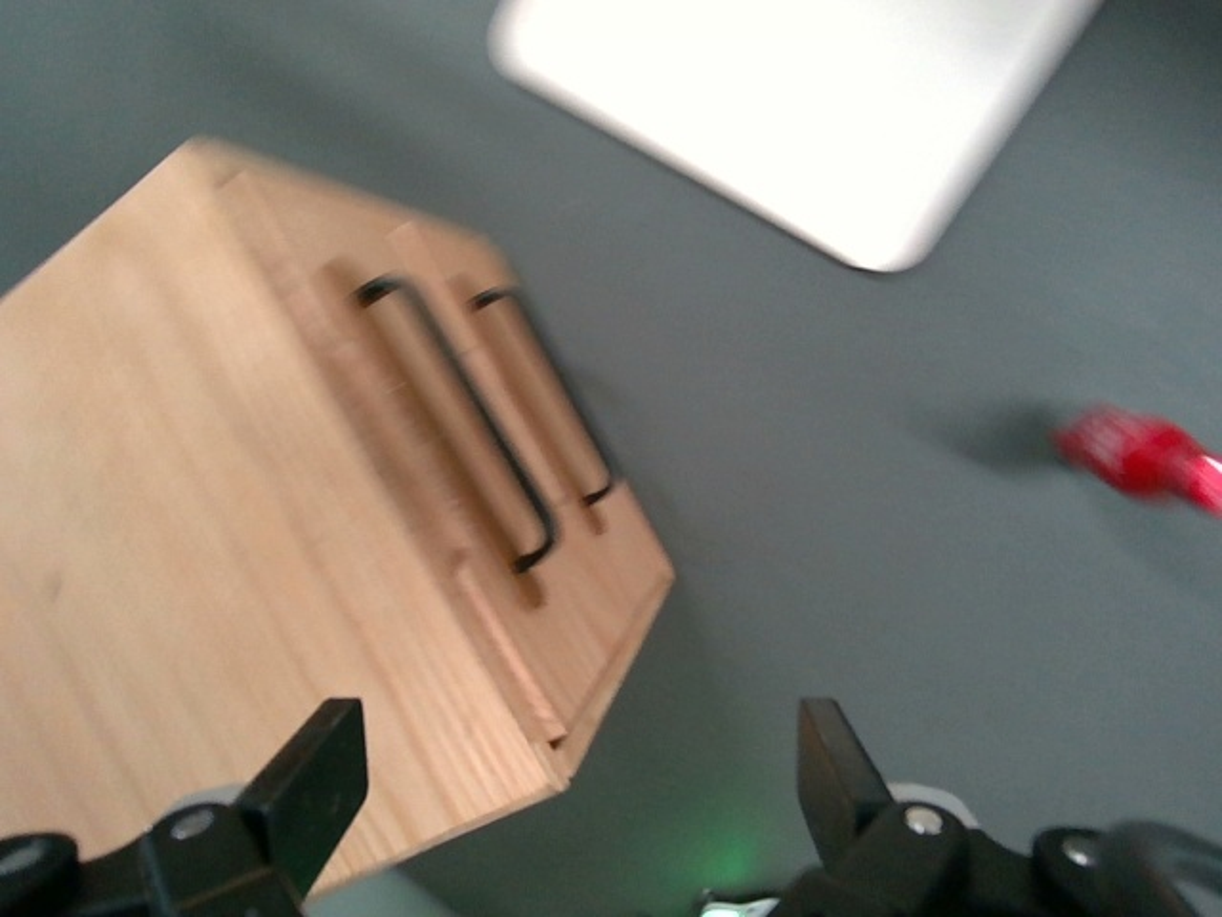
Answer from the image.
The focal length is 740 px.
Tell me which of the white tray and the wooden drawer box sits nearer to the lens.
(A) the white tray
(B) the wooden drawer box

B

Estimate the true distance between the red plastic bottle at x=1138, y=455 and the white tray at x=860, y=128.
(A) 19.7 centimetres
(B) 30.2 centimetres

B

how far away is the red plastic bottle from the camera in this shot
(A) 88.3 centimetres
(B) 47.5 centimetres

B

